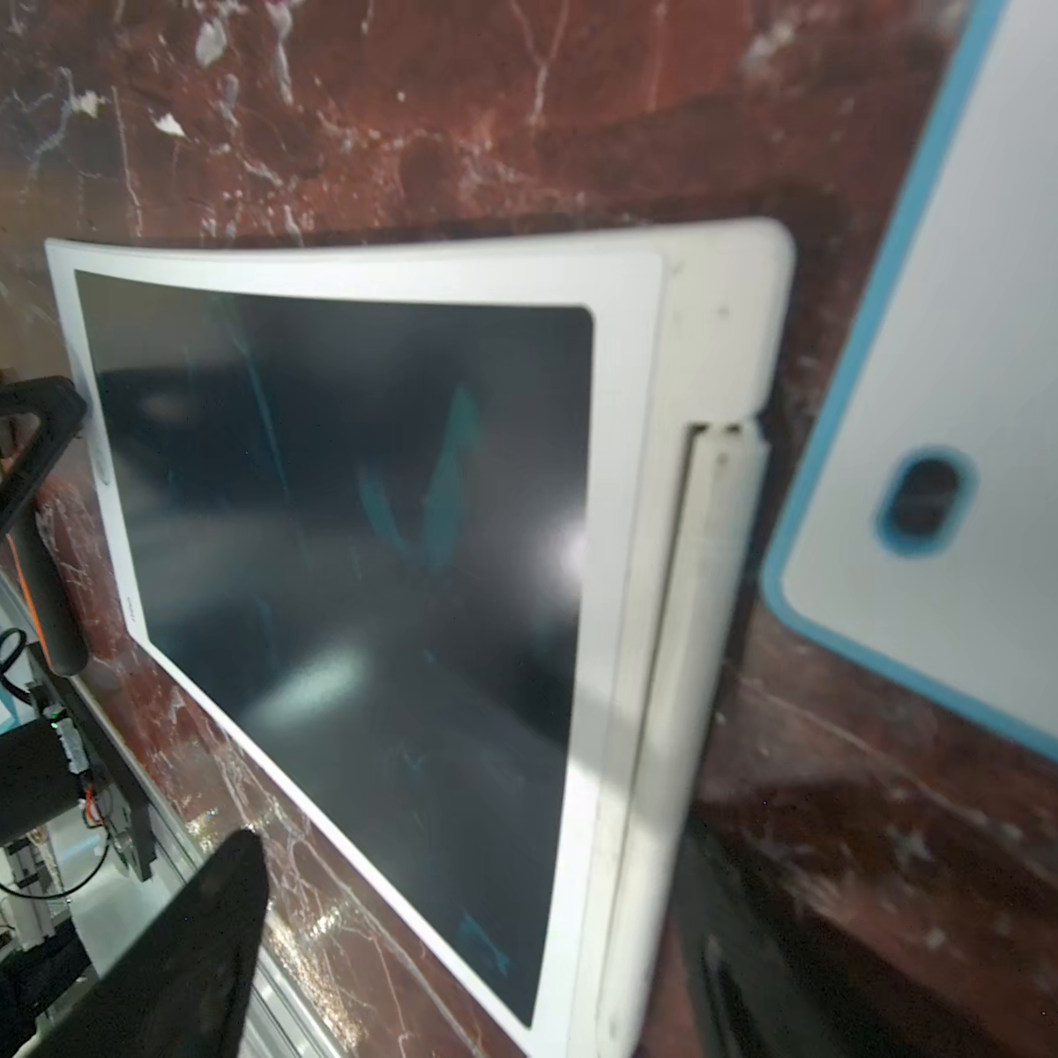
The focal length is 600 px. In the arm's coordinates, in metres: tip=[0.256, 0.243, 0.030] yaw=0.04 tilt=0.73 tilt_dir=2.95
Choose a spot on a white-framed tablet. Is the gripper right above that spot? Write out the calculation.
White-framed tablet: at (430, 453)
Where the gripper would land: (542, 788)
Error right in the image ≈ -0.026 m
Error up in the image ≈ 0.055 m
Image right, in the arm's axes = (cos(yaw), sin(yaw)) = (cos(0.04), sin(0.04)) = (0.999, 0.040)
Image up, in the arm's axes = (-sin(yaw), cos(yaw)) = (-0.040, 0.999)
Move = error right × image right + error up × image up = -0.026 × (0.999, 0.040) + 0.055 × (-0.040, 0.999) = (-0.028, 0.054) m
New position = tip + move = (0.256, 0.243) + (-0.028, 0.054) = (0.228, 0.297) m
Length of the move = √((-0.028)² + 0.054²) = 0.061 m
Lined up (within 0.02 m)? 0.061 ≥ 0.02, so no
